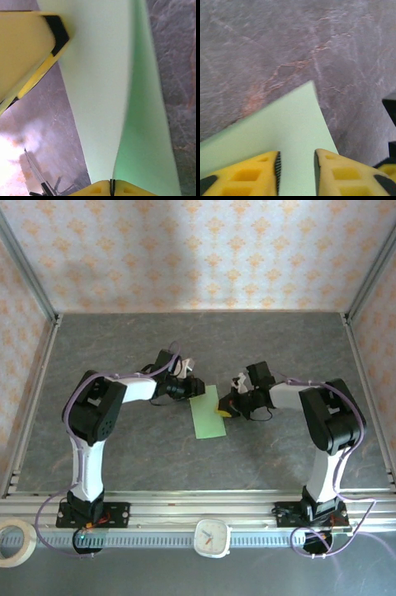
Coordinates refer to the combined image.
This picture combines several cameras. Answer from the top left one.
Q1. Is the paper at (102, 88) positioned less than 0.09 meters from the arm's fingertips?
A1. yes

